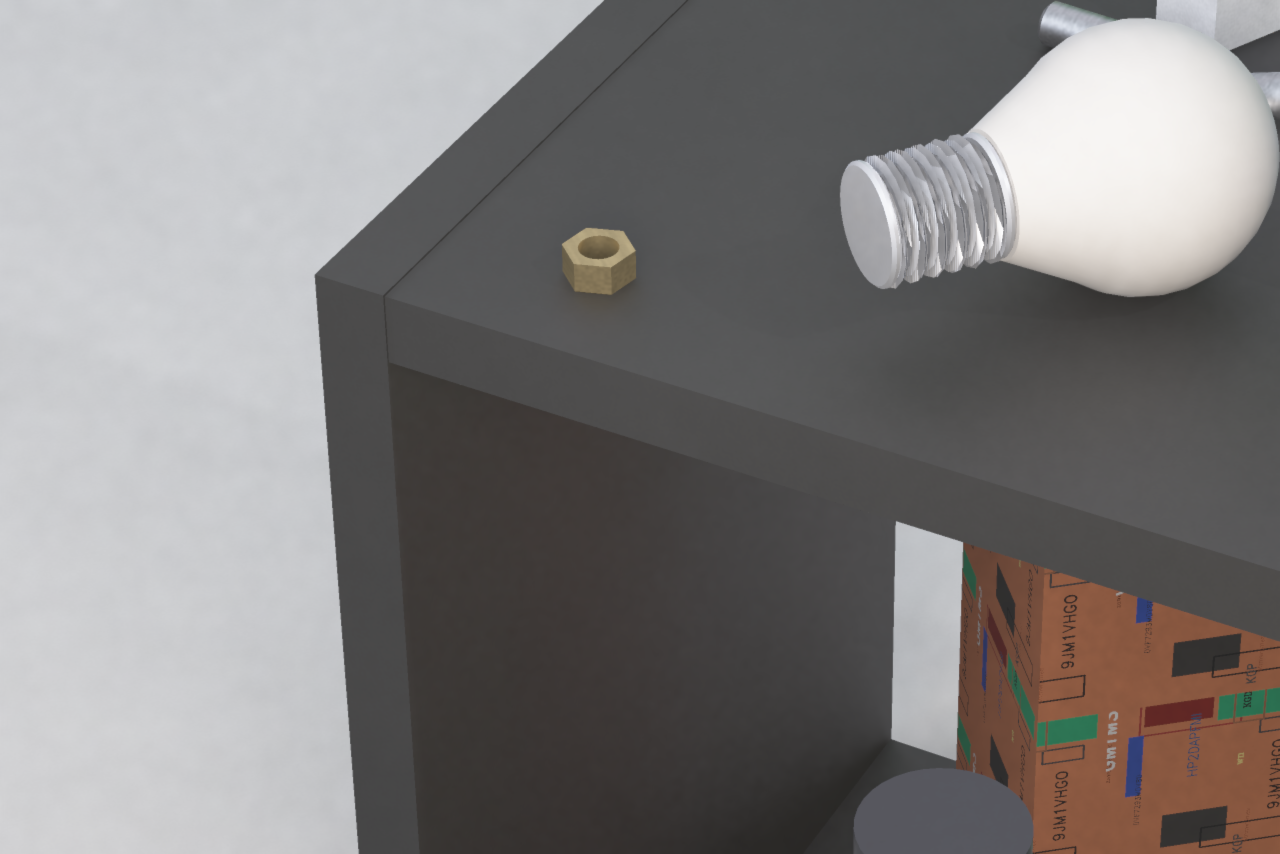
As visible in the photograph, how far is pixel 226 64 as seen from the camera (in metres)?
1.525

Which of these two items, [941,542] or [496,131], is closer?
[496,131]

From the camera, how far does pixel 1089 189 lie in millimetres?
830

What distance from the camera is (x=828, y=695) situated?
3.787 ft

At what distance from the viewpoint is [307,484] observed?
1.332 metres

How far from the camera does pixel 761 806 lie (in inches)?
44.61

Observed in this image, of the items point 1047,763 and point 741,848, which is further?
point 741,848

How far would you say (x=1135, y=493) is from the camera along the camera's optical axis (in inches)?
32.01

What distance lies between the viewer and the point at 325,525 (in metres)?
1.315

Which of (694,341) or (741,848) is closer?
(694,341)

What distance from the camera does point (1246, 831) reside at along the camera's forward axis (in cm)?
104.1

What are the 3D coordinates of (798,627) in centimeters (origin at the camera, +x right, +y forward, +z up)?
(4.0, 112.1, -5.1)

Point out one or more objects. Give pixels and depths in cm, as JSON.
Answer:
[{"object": "nut", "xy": [599, 261], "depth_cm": 86.5}]

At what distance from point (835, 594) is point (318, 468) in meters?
0.251

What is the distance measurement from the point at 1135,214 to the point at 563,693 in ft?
0.742

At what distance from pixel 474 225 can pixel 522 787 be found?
16.2 centimetres

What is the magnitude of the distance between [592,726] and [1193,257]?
238mm

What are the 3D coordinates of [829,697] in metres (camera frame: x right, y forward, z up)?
(0.050, 1.155, -0.071)
